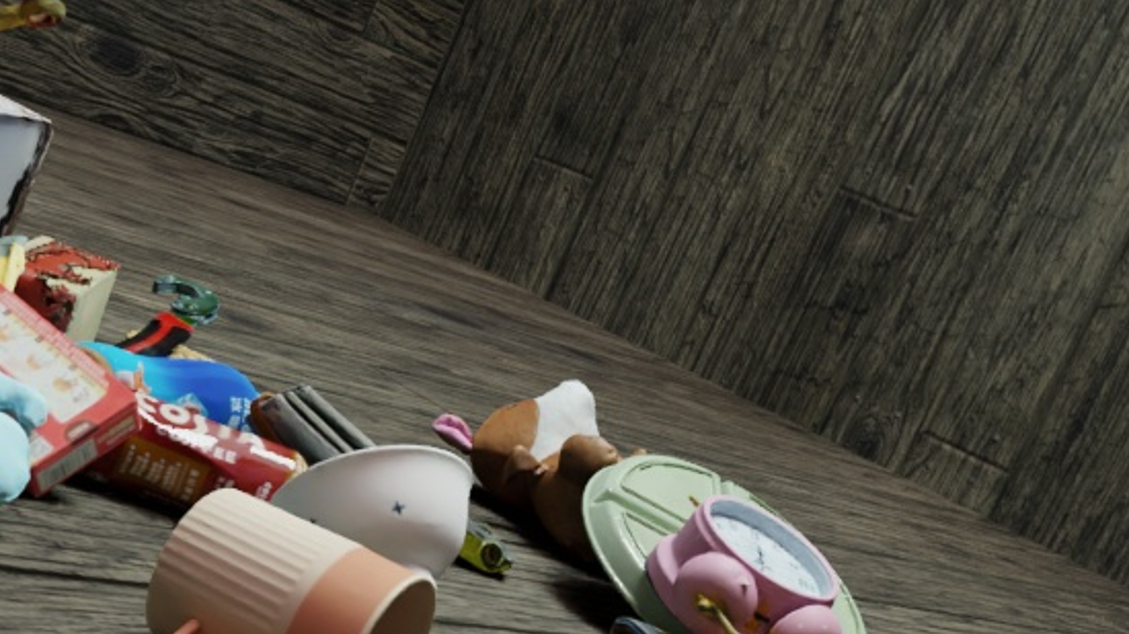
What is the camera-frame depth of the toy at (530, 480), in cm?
145.9
